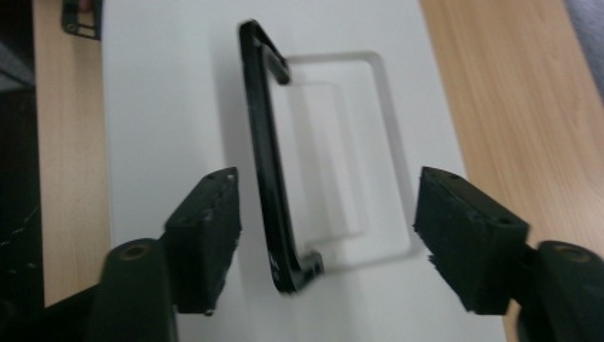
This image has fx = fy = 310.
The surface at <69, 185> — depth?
10.7 inches

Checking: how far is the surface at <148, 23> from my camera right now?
7.8 inches

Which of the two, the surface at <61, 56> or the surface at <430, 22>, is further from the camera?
the surface at <430, 22>

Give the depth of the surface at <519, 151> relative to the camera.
13.1 inches

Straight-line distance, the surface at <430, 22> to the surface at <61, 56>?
15.3 inches

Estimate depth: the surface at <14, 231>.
11.5 inches

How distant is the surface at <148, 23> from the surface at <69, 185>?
6.7 inches

